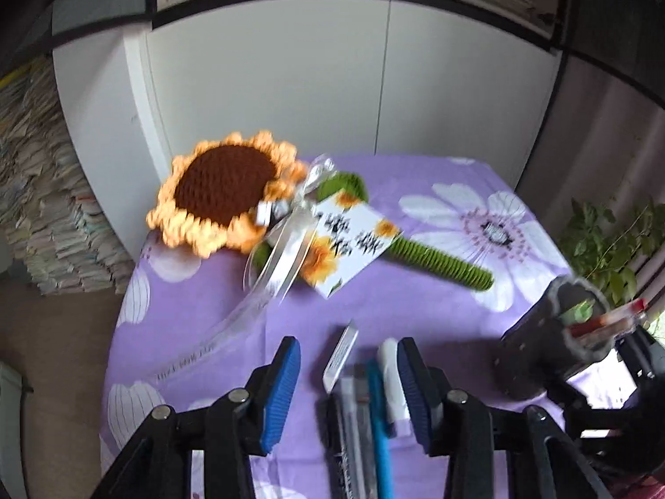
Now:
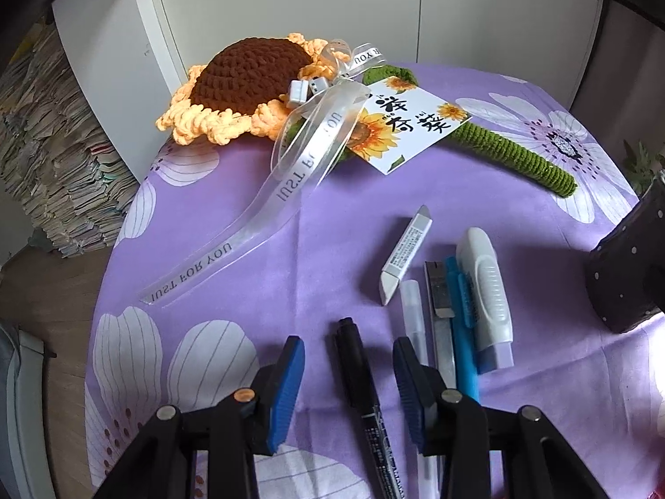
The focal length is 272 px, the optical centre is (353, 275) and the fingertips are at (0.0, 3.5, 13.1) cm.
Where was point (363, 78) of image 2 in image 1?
[317, 194]
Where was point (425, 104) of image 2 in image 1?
[365, 222]
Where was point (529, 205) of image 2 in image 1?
[447, 306]
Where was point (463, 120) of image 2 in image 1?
[395, 236]
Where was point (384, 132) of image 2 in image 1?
[328, 257]
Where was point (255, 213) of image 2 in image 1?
[233, 321]
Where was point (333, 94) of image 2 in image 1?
[290, 226]
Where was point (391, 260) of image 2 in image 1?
[329, 365]
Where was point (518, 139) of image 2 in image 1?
[449, 237]
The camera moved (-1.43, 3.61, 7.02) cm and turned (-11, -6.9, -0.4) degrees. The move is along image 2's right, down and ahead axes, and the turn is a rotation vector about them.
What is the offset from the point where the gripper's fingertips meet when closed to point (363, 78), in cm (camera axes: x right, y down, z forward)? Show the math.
In image 1: (317, 194)
Lens distortion: too large to triangulate
Depth by eye ~ 20.7 cm
Right of the camera ~ 1.0 cm
Down from the camera ~ -18.5 cm
From the fingertips = (right, down, depth) - fingertips = (1.0, -18.5, 20.7) - (0.0, 3.5, 13.1) = (1.0, -22.0, 7.6) cm
Between the fingers? no
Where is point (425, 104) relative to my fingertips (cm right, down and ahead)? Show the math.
In image 1: (365, 222)
Lens distortion: too large to triangulate
Depth by eye ~ 18.6 cm
Right of the camera ~ 5.9 cm
Down from the camera ~ -14.1 cm
From the fingertips = (right, down, depth) - fingertips = (5.9, -14.1, 18.6) - (0.0, 3.5, 13.1) = (5.9, -17.6, 5.5) cm
Between the fingers? no
